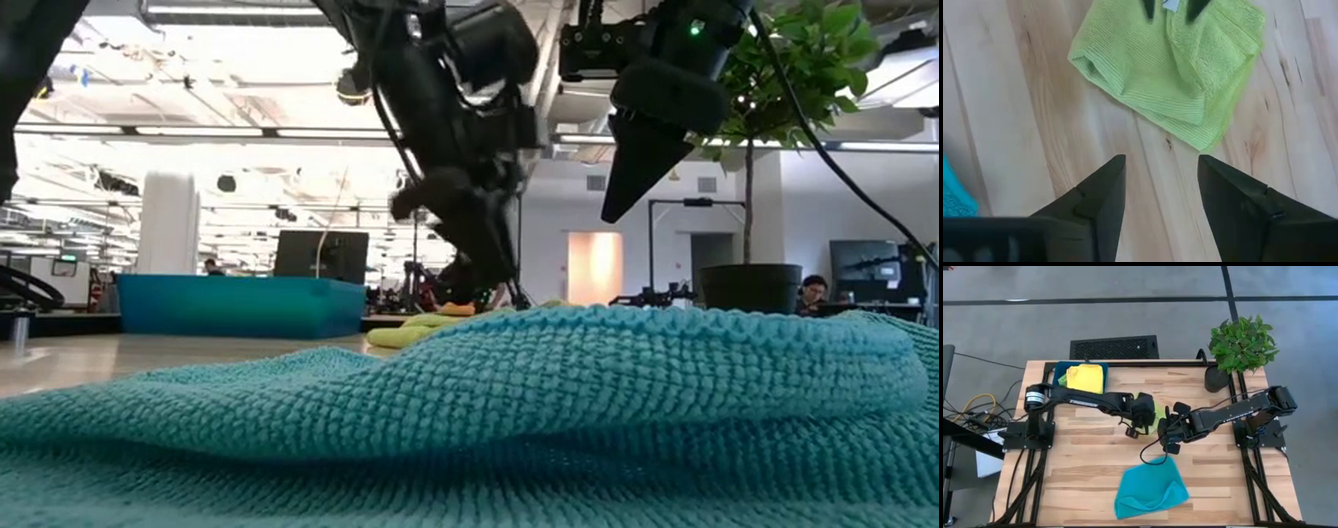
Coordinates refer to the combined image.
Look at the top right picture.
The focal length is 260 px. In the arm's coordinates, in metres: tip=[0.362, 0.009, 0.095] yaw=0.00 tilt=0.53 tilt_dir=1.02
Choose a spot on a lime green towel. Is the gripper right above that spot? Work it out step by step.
Lime green towel: at (1170, 62)
Going straight down, the gripper lands at: (1113, 153)
Offset right in the image ≈ 0.050 m
Offset up in the image ≈ 0.080 m
Image right, in the arm's axes = (cos(yaw), sin(yaw)) = (cos(0.00), sin(0.00)) = (1.000, 0.000)
Image up, in the arm's axes = (-sin(yaw), cos(yaw)) = (0.000, 1.000)
Move = offset right · image right + offset up · image up = 0.050 · (1.000, 0.000) + 0.080 · (0.000, 1.000) = (0.050, 0.080) m
New position = tip + move = (0.362, 0.009) + (0.050, 0.080) = (0.412, 0.089) m
Length of the move = √(0.050² + 0.080²) = 0.094 m
Lined up (within 0.02 m)? 0.094 ≥ 0.02, so no
